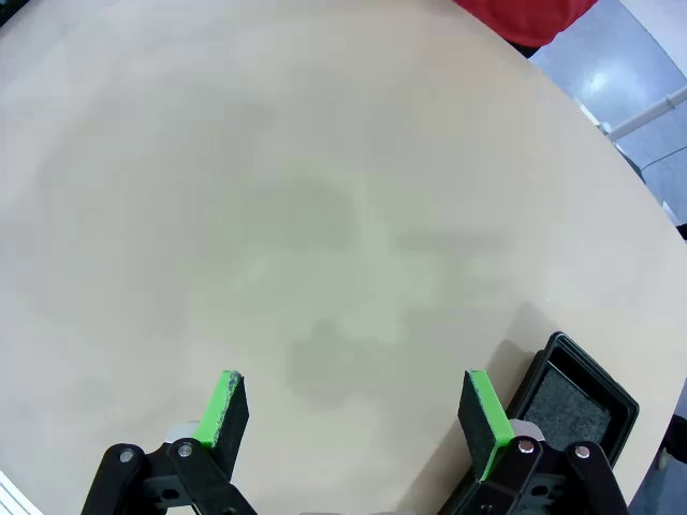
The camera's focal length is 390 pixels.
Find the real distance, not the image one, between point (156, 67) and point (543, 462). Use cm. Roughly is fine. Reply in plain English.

The 3D distance between point (156, 67) and point (543, 462) comes to 34 centimetres.

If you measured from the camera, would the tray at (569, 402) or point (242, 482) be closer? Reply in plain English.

Looking at the tray at (569, 402) and point (242, 482), what sits nearer the lens is point (242, 482).

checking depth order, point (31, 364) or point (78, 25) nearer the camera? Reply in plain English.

Measured from the camera, the closer of point (31, 364) and point (78, 25) is point (31, 364).

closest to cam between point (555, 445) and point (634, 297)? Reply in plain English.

Measured from the camera, the closer of point (555, 445) and point (634, 297) is point (555, 445).

